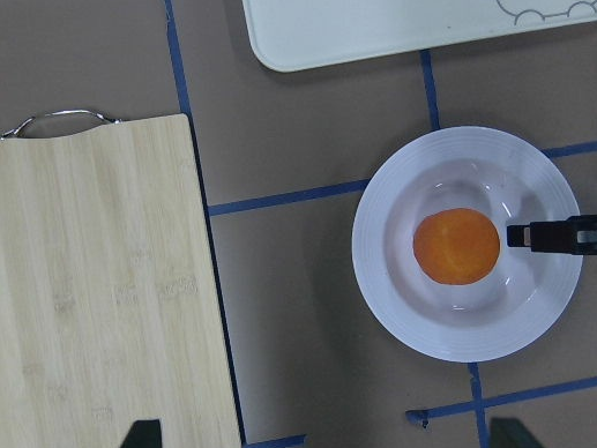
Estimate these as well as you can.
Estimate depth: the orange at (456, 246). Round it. 47 centimeters
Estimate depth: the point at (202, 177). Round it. 52 centimeters
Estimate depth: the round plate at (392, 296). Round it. 51 centimeters
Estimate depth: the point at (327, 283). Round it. 53 centimeters
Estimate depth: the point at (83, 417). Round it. 50 centimeters
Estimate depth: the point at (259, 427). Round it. 52 centimeters
